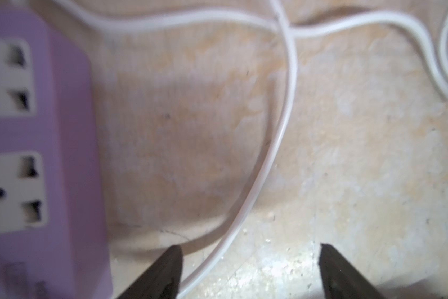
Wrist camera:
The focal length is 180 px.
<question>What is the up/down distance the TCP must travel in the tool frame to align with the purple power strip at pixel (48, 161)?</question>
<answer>up: 46 mm</answer>
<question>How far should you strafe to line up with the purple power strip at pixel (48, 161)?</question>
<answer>left: 98 mm</answer>
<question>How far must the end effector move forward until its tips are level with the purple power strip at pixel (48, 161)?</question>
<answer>roughly 13 mm</answer>
